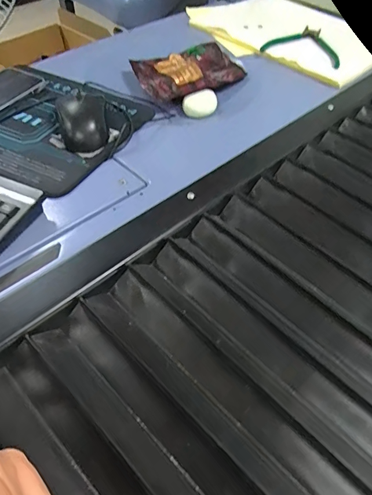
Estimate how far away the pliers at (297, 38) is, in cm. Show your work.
Edges: (260, 47), (339, 65)
True span across the line of sight ≈ 13.6 cm
Span in pixels = sqrt((339 - 260)^2 + (65 - 47)^2) = 81 px
Focal length ≈ 390 px
Distance = focal length * true span / span in pixels = 390 * 13.6 / 81 = 65.5 cm
